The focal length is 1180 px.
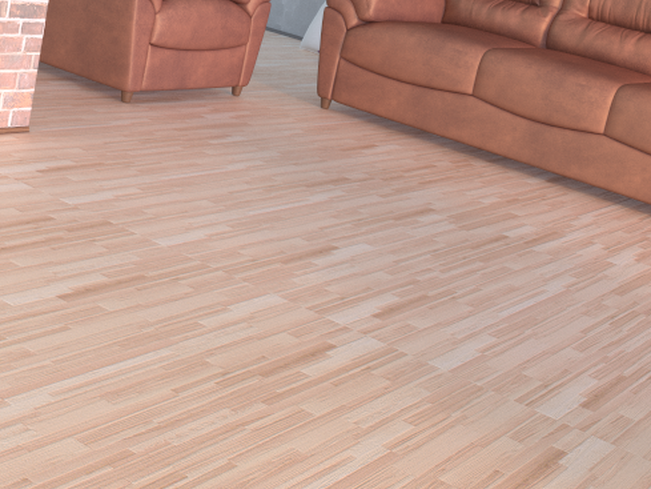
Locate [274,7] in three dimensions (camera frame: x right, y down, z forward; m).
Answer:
(-0.31, -1.47, 7.25)

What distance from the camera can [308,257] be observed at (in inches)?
121

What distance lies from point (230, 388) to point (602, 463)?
709 millimetres

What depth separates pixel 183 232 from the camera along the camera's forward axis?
3.05 m

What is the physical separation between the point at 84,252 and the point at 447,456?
3.42 feet

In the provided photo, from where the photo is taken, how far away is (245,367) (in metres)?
2.33

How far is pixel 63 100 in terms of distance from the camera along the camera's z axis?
13.8 ft

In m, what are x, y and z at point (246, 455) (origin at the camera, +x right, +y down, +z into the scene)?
(-0.13, 0.35, 1.99)

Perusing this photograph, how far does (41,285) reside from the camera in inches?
98.2

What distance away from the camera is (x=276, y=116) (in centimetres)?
475

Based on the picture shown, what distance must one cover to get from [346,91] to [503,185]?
95cm

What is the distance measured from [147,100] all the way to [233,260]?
1762 mm

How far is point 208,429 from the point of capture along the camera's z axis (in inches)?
80.5

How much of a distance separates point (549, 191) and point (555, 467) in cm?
239

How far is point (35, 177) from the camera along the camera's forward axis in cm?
323

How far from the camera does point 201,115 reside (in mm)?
4471

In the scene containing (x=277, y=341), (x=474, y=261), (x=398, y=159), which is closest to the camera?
(x=277, y=341)

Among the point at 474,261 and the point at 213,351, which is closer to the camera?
the point at 213,351

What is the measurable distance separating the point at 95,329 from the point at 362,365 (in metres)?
0.55

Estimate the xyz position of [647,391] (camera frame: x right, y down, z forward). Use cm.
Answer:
(72, 32, 268)

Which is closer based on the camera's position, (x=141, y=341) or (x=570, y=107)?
(x=141, y=341)

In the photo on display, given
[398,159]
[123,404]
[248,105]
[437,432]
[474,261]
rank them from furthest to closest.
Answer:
[248,105] > [398,159] > [474,261] > [437,432] > [123,404]

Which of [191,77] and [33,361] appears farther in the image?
[191,77]
